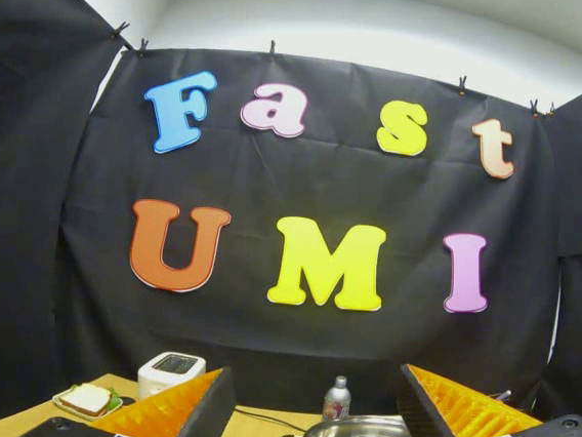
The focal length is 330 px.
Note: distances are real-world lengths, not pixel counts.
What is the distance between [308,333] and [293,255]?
0.268 metres

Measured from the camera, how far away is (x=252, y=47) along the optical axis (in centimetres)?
138.2

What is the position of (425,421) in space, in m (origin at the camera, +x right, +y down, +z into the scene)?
(0.047, 0.083, 0.090)

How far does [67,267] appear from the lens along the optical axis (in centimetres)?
87.5

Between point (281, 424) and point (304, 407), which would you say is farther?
point (304, 407)

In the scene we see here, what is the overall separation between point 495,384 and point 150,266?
1.178m

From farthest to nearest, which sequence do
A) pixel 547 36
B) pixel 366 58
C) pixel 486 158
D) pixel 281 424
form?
pixel 547 36 > pixel 366 58 > pixel 486 158 > pixel 281 424

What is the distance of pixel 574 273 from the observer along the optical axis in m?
0.812

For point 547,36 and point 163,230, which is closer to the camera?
point 163,230

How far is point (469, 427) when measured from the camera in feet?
0.243

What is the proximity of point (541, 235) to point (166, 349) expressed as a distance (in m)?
1.331

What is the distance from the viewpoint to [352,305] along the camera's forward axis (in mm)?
930

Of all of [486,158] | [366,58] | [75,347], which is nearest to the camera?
[75,347]

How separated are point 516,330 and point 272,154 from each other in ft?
3.506

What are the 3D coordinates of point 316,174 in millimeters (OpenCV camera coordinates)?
(80, -161, 1055)

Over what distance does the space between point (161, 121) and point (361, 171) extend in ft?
2.435

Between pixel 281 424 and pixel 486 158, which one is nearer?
pixel 281 424

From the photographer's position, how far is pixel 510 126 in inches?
42.48

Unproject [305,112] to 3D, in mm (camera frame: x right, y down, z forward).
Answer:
(47, -436, 1131)

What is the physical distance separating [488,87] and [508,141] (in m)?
0.391

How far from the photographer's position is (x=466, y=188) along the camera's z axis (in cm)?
101.4

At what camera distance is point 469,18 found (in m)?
1.814

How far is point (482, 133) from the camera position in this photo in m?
1.082
